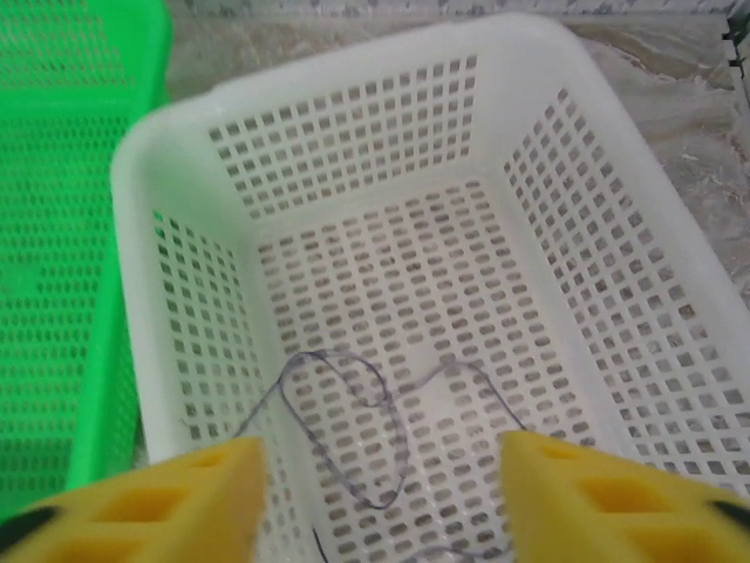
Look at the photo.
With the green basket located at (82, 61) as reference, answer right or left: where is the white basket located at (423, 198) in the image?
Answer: right
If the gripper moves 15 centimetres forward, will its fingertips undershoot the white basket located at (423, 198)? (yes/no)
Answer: yes
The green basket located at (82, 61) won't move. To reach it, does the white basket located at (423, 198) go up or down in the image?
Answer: up
